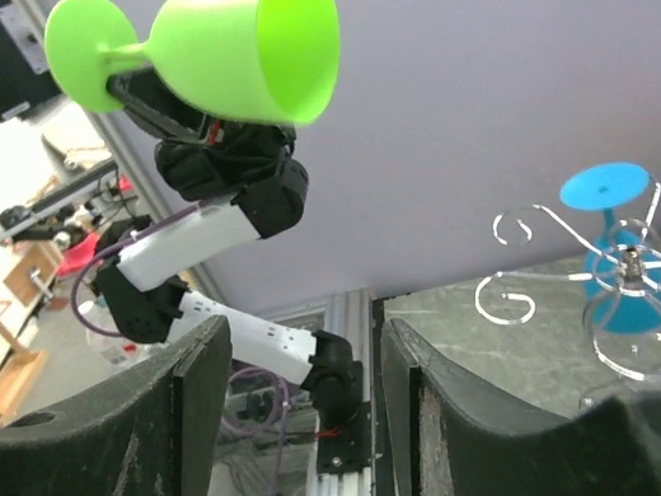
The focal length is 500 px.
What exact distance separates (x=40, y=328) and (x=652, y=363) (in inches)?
131.71

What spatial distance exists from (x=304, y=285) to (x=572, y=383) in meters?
0.515

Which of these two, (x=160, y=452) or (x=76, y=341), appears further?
(x=76, y=341)

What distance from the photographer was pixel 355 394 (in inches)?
28.82

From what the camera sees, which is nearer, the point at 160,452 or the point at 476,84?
the point at 160,452

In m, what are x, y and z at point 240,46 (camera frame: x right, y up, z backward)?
(-0.042, 0.095, -0.238)

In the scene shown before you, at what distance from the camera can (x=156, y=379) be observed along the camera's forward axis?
0.093 meters

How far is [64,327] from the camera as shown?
9.893 feet

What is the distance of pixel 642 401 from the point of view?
0.112 feet

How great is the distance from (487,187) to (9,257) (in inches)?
127.62

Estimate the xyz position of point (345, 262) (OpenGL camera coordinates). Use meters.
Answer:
(0.028, -0.029, -0.970)

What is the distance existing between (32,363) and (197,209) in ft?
9.055

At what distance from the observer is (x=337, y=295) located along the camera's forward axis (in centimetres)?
101.4

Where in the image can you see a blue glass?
(627,305)

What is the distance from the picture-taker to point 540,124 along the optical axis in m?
0.794

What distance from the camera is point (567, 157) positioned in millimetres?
823

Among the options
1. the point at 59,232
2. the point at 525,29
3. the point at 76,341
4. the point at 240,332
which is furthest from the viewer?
the point at 76,341

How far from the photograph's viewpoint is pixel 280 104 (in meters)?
0.276
